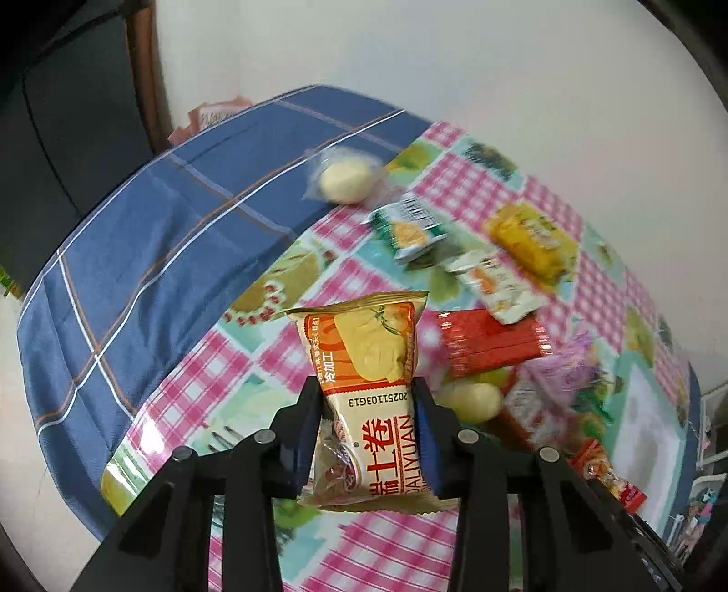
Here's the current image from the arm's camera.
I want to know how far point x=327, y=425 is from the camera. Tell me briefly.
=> Roughly 10.1 centimetres.
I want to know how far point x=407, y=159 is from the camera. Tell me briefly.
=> Roughly 33.4 centimetres.
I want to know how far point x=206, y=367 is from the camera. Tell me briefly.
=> Roughly 18.7 centimetres.
